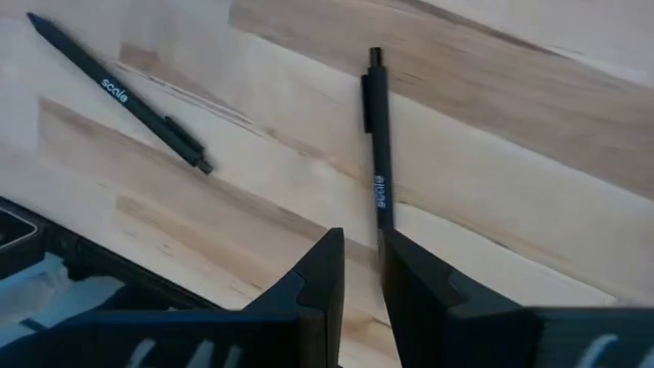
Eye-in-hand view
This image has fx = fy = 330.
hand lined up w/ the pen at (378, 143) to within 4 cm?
yep
